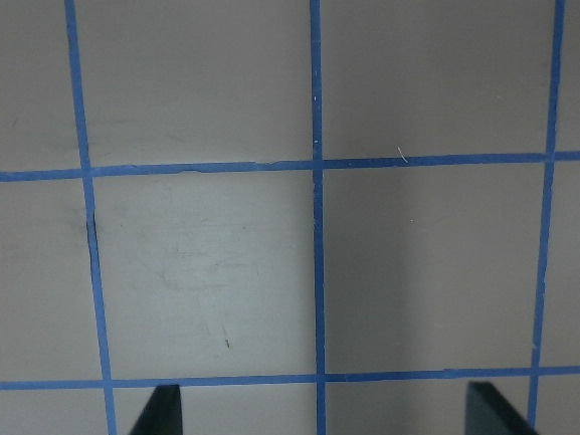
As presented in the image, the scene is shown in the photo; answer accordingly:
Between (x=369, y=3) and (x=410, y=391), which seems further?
(x=410, y=391)

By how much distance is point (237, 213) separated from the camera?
0.491 meters

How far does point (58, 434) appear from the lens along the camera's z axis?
1.738ft

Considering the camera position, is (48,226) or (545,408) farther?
(545,408)

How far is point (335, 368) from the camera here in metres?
0.519

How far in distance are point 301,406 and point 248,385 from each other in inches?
2.54

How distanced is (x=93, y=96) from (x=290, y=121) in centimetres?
20.0

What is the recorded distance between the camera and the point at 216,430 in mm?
530

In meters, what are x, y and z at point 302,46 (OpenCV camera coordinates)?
(0.012, -0.170, 0.466)

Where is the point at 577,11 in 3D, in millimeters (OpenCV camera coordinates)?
(285, -204, 463)

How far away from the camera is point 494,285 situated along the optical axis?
50.6cm

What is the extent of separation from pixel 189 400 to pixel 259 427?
8.6cm

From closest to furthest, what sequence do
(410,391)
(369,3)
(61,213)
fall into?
(369,3) → (61,213) → (410,391)

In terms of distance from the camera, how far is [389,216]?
49.3cm

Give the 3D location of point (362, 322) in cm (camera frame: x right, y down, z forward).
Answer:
(8.0, 11.6, 51.1)

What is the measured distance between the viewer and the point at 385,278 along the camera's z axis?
0.504 meters

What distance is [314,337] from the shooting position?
1.684ft

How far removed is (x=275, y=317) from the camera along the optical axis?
51.0 cm

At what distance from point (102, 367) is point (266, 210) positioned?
0.844ft

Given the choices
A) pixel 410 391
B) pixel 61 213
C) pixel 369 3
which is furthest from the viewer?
pixel 410 391

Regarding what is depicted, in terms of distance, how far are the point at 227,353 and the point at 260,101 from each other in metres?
0.275

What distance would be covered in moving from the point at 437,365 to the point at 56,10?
21.46 inches
